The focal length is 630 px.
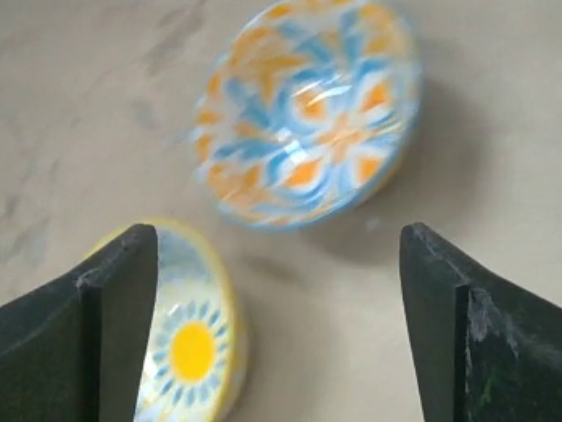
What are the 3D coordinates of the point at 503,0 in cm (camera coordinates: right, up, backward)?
(11.1, 10.5, -30.7)

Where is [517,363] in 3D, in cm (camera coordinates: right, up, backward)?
(2.8, -1.8, -7.7)

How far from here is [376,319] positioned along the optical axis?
30.0 centimetres

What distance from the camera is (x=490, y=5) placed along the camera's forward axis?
310 millimetres

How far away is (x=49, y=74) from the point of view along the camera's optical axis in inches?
19.95

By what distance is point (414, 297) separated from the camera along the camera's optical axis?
0.13 metres

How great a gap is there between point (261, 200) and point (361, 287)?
64 millimetres

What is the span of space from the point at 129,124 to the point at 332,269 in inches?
7.70

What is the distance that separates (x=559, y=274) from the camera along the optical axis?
0.26 meters

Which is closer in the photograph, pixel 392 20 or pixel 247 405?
pixel 392 20

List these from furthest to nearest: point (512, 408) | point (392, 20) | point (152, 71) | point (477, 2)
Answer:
point (152, 71) > point (477, 2) > point (392, 20) > point (512, 408)

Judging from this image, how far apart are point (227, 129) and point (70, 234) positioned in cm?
17.0

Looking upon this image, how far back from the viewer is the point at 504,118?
0.957 ft

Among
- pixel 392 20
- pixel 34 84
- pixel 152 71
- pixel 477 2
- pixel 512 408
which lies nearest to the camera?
pixel 512 408

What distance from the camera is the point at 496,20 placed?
0.31 metres

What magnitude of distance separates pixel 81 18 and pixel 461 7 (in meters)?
0.32

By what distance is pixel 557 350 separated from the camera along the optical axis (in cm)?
7.6

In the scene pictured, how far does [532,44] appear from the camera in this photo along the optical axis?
0.963ft

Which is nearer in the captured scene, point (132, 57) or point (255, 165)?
point (255, 165)

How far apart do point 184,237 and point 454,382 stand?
216 millimetres

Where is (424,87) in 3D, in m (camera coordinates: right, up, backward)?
(0.073, 0.063, -0.318)

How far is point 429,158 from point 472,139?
23 millimetres

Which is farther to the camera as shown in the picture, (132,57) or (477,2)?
(132,57)
